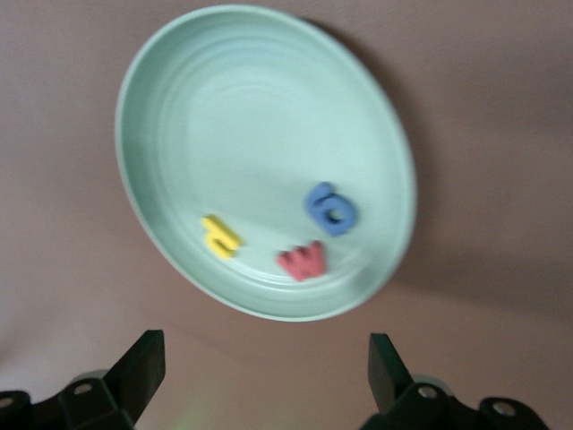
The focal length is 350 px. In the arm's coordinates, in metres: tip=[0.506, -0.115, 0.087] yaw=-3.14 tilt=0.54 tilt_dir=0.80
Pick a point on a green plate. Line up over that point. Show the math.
Green plate: at (260, 117)
Where the gripper would land: (321, 259)
Error right in the image ≈ -0.043 m
Error up in the image ≈ 0.089 m
Image right, in the arm's axes = (cos(yaw), sin(yaw)) = (cos(-3.14), sin(-3.14)) = (-1.000, -0.002)
Image up, in the arm's axes = (-sin(yaw), cos(yaw)) = (0.002, -1.000)
Move = error right * image right + error up * image up = -0.043 * (-1.000, -0.002) + 0.089 * (0.002, -1.000) = (0.043, -0.089) m
Target = tip + move = (0.506, -0.115) + (0.043, -0.089) = (0.549, -0.204) m
Distance to move = sqrt(0.043^2 + (-0.089)^2) = 0.099 m
Lined up before the move (within 0.02 m)? 0.099 >= 0.02, so no
